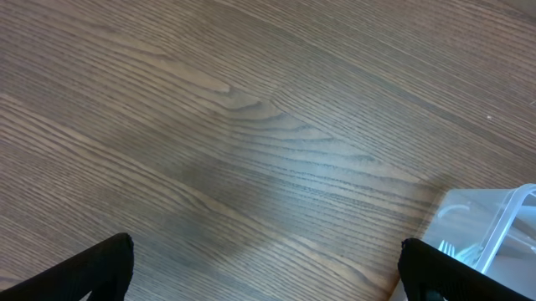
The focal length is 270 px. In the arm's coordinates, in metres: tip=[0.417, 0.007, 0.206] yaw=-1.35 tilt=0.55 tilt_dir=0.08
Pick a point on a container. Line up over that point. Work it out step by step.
Container: at (471, 232)
Going straight down, the gripper lands at: (251, 196)
Gap right in the image ≈ 0.205 m
Gap up in the image ≈ -0.028 m
Image right, in the arm's axes = (cos(yaw), sin(yaw)) = (cos(-1.35), sin(-1.35)) = (0.219, -0.976)
Image up, in the arm's axes = (-sin(yaw), cos(yaw)) = (0.976, 0.219)
Move = gap right × image right + gap up × image up = 0.205 × (0.219, -0.976) + (-0.028) × (0.976, 0.219) = (0.018, -0.206) m
New position = tip + move = (0.417, 0.007) + (0.018, -0.206) = (0.435, -0.199) m
Distance to move = √(0.018² + (-0.206)²) = 0.207 m
Lined up to begin with (within 0.02 m)? 0.207 ≥ 0.02, so no
